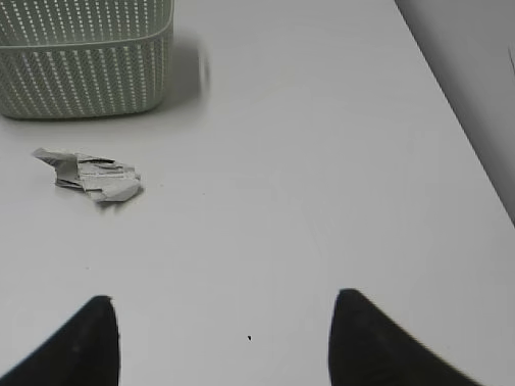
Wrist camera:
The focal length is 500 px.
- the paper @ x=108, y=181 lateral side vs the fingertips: Left.
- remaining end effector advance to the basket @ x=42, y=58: 36.5 centimeters.
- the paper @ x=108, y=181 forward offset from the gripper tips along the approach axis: 32.6 centimeters.
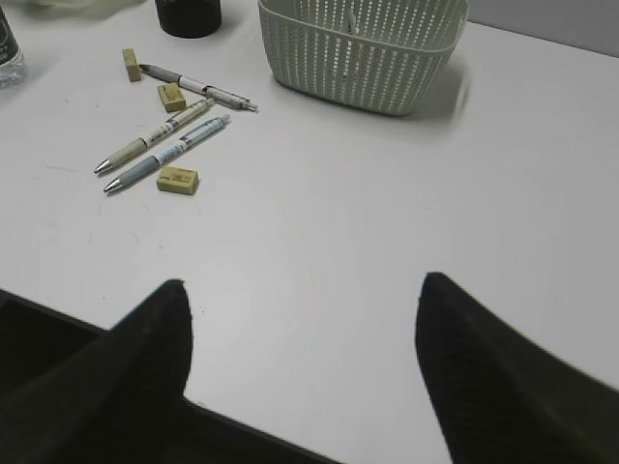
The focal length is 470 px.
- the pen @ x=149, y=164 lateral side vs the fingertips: Left.
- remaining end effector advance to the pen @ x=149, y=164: 32.3 centimeters.
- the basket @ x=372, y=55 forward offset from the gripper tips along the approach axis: 37.5 centimeters.
